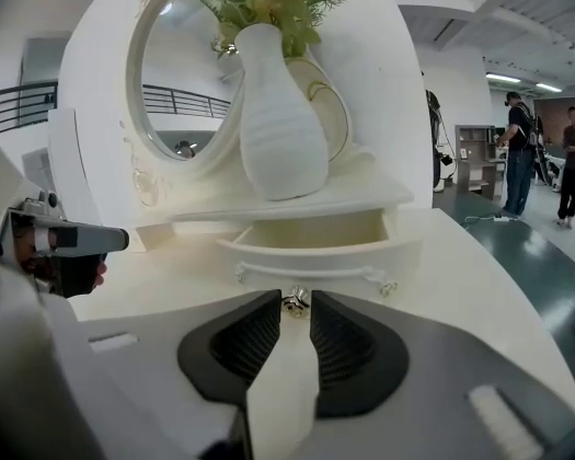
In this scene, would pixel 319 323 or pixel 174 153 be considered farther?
pixel 174 153

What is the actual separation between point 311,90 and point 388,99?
0.418 feet

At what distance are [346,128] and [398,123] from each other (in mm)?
89

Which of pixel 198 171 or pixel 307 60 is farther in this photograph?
pixel 198 171

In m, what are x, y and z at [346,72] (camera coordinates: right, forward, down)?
(0.094, 0.187, -0.250)

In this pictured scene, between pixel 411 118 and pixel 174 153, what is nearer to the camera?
pixel 411 118

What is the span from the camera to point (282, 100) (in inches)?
5.76

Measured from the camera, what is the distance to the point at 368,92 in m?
0.195

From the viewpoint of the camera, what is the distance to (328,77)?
198 mm

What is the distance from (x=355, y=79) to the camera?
190mm

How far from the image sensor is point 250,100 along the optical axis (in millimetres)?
154

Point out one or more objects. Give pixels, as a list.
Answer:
- small drawer (320, 248)
- small metal knob (296, 305)

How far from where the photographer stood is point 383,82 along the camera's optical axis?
0.178 metres

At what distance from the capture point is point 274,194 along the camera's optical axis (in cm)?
20.1

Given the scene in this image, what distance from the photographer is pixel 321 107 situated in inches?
8.88

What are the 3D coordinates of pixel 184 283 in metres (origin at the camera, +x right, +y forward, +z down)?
(-0.189, 0.277, 0.101)

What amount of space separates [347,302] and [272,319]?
0.153ft

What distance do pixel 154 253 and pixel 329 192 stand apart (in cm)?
50.3
